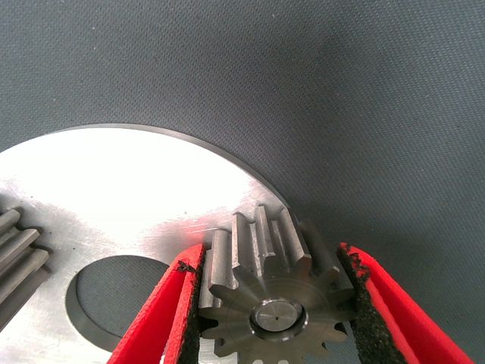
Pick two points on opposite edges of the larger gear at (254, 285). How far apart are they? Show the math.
Physical size ≈ 4.0 cm
Endpoints: (201, 285), (352, 285)
Size in pixels = 352 - 201 = 151 px
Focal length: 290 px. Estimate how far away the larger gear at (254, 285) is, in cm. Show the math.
Depth = focal length * physical size / size in pixels = 290 * 4.0 / 151 = 7.7 cm
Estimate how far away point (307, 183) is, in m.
0.098
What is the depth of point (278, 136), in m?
0.090
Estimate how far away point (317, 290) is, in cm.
7.5
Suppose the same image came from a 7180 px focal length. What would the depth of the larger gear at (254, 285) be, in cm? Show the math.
Depth = focal length * physical size / size in pixels = 7180 * 4.0 / 151 = 190.2 cm
